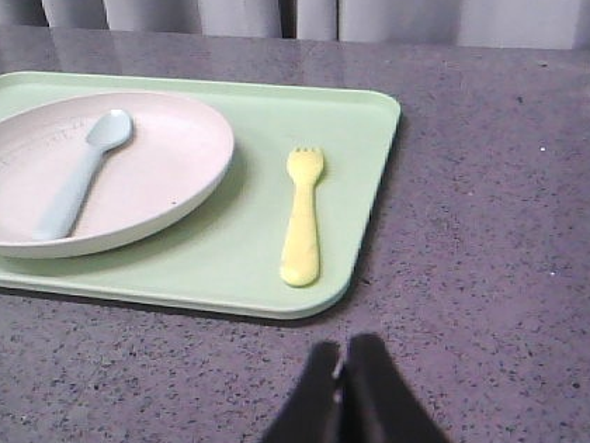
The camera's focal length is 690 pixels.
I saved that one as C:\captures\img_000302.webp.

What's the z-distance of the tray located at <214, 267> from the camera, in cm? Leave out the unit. 41.7
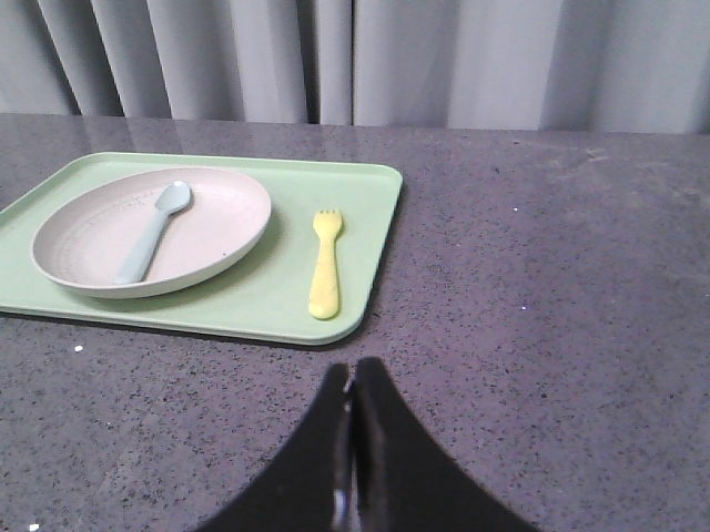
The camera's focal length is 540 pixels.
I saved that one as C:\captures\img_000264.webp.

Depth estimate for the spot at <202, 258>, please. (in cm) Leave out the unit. 46.1
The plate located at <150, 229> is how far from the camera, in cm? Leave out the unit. 48.9
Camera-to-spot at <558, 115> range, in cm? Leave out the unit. 65.5
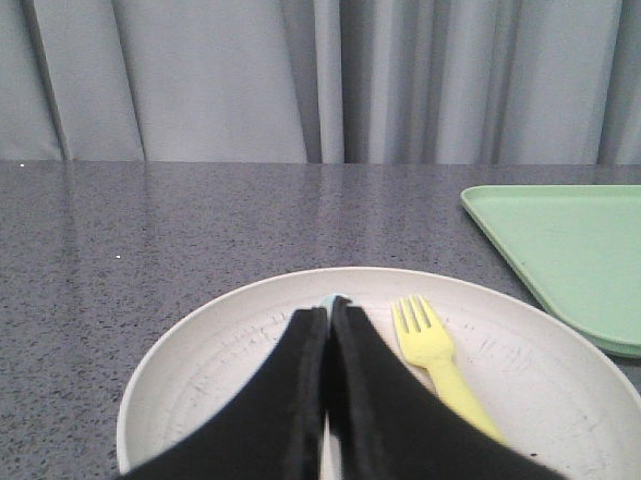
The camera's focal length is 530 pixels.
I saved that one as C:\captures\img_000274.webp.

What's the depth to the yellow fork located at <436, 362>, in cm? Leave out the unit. 26.0
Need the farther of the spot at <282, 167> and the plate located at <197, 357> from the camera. spot at <282, 167>
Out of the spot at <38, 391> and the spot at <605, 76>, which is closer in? spot at <38, 391>
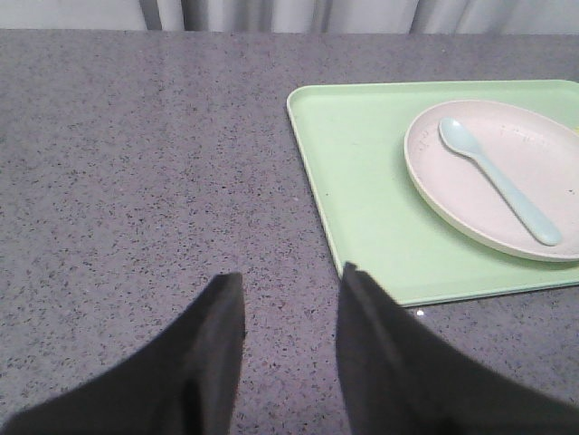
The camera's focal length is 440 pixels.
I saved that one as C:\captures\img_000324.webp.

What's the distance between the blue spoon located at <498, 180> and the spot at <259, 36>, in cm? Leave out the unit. 34.0
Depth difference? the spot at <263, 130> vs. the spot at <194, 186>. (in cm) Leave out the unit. 6.1
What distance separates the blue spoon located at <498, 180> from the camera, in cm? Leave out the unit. 40.1
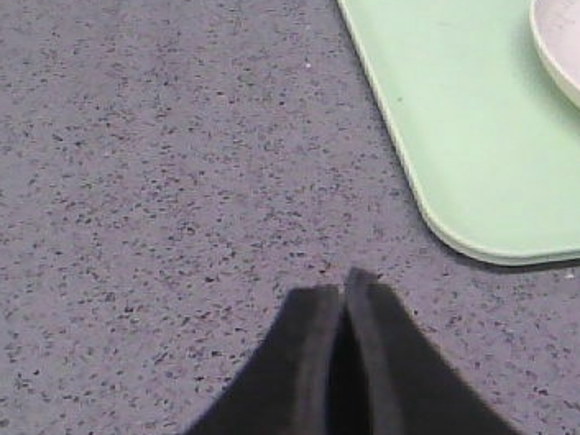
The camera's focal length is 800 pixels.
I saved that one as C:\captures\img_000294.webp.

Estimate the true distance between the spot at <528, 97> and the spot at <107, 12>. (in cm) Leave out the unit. 23.2
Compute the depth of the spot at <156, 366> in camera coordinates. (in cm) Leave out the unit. 29.2
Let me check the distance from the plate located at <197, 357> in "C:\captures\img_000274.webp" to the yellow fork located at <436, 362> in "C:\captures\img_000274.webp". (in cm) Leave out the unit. 11.4
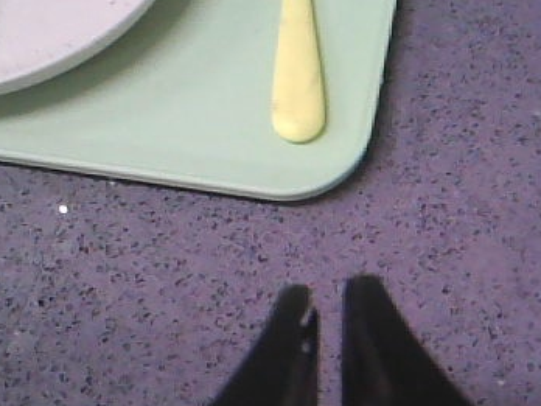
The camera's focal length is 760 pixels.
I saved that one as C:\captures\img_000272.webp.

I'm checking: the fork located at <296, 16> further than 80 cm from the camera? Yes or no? no
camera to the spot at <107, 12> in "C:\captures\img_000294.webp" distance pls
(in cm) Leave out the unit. 44.6
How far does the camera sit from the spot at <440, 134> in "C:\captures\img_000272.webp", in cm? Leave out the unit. 31.5
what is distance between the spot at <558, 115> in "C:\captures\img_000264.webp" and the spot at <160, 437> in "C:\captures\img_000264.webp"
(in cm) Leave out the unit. 56.0
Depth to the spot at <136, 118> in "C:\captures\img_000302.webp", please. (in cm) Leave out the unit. 55.5
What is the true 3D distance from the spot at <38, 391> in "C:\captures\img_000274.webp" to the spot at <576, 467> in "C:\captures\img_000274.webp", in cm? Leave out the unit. 23.3
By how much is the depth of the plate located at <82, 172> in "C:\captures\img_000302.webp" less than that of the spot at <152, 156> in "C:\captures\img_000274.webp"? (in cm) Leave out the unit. 14.5
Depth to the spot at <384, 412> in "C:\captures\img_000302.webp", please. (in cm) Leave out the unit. 8.8
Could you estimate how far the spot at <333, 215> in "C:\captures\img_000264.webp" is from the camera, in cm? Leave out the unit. 50.0
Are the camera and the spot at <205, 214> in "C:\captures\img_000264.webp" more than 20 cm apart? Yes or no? yes
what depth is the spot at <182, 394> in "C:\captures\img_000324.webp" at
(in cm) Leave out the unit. 6.9
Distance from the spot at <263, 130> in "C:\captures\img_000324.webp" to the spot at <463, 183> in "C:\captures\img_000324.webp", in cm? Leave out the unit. 19.5
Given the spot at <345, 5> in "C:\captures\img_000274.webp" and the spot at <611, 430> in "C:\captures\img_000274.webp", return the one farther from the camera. spot at <345, 5> in "C:\captures\img_000274.webp"
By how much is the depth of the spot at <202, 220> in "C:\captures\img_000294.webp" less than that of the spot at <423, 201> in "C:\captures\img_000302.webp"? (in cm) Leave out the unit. 11.8
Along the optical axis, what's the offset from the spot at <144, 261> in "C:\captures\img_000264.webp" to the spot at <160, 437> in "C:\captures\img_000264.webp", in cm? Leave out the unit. -12.5
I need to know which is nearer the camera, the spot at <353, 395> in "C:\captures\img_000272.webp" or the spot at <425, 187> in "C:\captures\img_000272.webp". spot at <353, 395> in "C:\captures\img_000272.webp"
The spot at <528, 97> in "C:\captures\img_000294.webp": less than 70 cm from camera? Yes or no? yes
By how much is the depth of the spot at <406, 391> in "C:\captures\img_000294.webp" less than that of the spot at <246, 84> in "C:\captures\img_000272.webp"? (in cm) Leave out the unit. 24.9
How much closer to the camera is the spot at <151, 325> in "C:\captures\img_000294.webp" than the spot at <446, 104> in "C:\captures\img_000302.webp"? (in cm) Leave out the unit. 26.4
